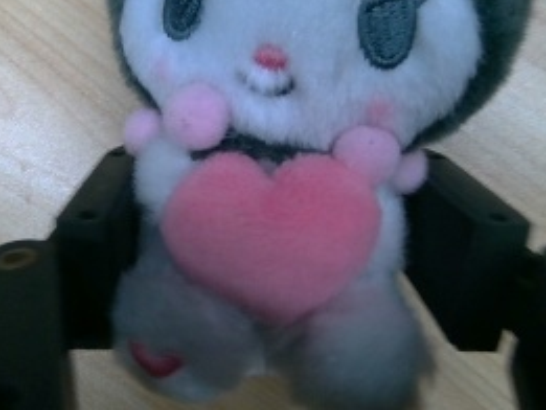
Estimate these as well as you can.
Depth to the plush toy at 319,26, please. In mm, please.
About 59 millimetres
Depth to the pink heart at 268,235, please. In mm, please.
About 54 millimetres
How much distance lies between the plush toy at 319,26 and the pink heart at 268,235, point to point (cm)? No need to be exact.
About 3 centimetres
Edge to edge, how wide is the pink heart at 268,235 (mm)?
About 24 millimetres
